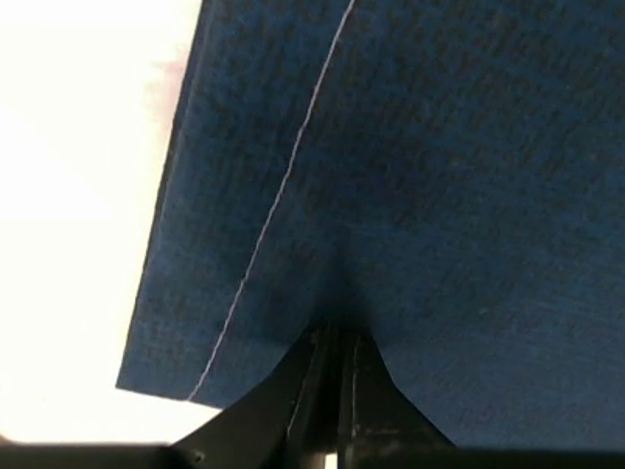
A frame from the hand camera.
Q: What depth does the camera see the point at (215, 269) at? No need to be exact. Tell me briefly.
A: That's 5 inches.
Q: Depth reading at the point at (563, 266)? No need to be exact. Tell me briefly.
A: Looks like 5 inches.
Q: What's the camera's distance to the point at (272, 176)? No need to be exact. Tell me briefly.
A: Looks like 4 inches.
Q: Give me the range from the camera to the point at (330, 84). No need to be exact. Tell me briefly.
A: Approximately 4 inches.
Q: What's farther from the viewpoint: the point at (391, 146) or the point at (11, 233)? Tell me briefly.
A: The more distant is the point at (11, 233).
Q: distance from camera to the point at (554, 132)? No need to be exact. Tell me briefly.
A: 4 inches or so.
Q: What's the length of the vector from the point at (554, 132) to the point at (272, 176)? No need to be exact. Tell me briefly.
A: Estimated: 2 inches.
